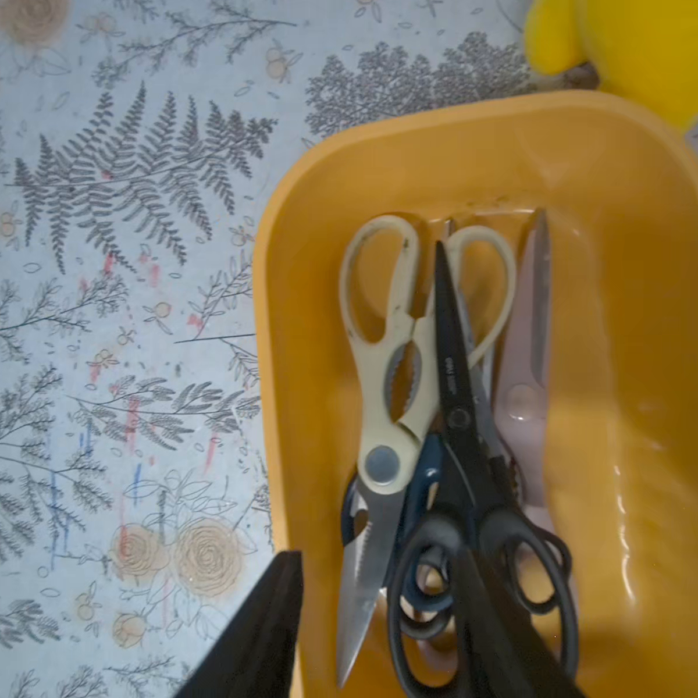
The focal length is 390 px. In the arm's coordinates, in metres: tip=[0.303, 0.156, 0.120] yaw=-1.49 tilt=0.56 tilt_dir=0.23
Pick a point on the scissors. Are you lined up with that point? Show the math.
Scissors: pixel (392, 442)
Spot straight below the gripper: (395, 491)
Error right in the picture ≈ -0.001 m
Error up in the picture ≈ 0.019 m
Picture right, in the arm's axes = (cos(yaw), sin(yaw)) = (cos(-1.49), sin(-1.49)) = (0.081, -0.997)
Picture up, in the arm's axes = (-sin(yaw), cos(yaw)) = (0.997, 0.081)
Move = error right × picture right + error up × picture up = -0.001 × (0.081, -0.997) + 0.019 × (0.997, 0.081) = (0.019, 0.003) m
Goal = tip + move = (0.303, 0.156) + (0.019, 0.003) = (0.322, 0.159) m
Distance to move = √(0.019² + 0.003²) = 0.019 m
Lined up (within 0.02 m)? 0.019 < 0.02, so yes
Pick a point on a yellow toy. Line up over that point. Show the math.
Yellow toy: pixel (675, 54)
Spot straight below the gripper: (395, 491)
Error right in the picture ≈ 0.101 m
Error up in the picture ≈ 0.151 m
Picture right, in the arm's axes = (cos(yaw), sin(yaw)) = (cos(-1.49), sin(-1.49)) = (0.081, -0.997)
Picture up, in the arm's axes = (-sin(yaw), cos(yaw)) = (0.997, 0.081)
Move = error right × picture right + error up × picture up = 0.101 × (0.081, -0.997) + 0.151 × (0.997, 0.081) = (0.159, -0.088) m
Goal = tip + move = (0.303, 0.156) + (0.159, -0.088) = (0.462, 0.068) m
Distance to move = √(0.159² + (-0.088)²) = 0.182 m
Already lined up (within 0.02 m)? 0.182 ≥ 0.02, so no
